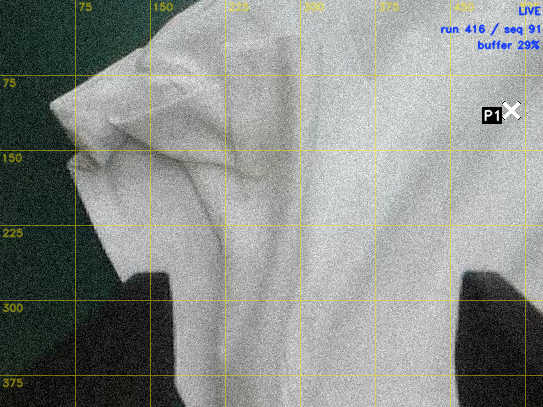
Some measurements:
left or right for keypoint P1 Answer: Right.
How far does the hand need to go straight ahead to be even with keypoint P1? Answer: 25.0 cm.
